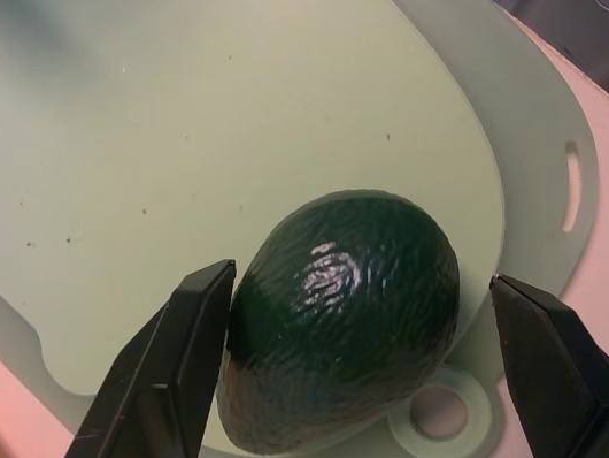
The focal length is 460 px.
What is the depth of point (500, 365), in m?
0.157
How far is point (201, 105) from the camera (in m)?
0.167
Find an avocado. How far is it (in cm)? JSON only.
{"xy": [337, 340], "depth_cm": 9.4}
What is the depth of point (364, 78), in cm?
15.4
